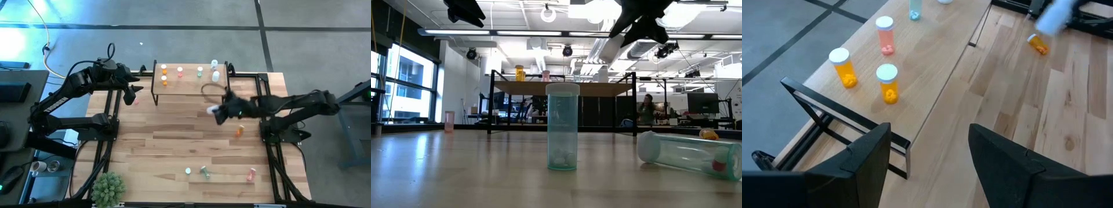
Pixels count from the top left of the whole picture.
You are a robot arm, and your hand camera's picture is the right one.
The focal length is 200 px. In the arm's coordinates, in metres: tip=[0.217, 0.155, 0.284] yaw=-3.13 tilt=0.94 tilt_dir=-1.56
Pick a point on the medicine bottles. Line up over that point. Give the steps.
Medicine bottles: pixel (887, 83)
Where the gripper would land: (920, 202)
Error right in the image ≈ -0.045 m
Error up in the image ≈ 0.111 m
Image right, in the arm's axes = (cos(yaw), sin(yaw)) = (cos(-3.13), sin(-3.13)) = (-1.000, -0.012)
Image up, in the arm's axes = (-sin(yaw), cos(yaw)) = (0.012, -1.000)
Move = error right × image right + error up × image up = -0.045 × (-1.000, -0.012) + 0.111 × (0.012, -1.000) = (0.046, -0.110) m
Target = tip + move = (0.217, 0.155) + (0.046, -0.110) = (0.263, 0.045) m
Distance to move = √(0.046² + (-0.110)²) = 0.119 m
Lined up already (within 0.02 m)? 0.119 ≥ 0.02, so no
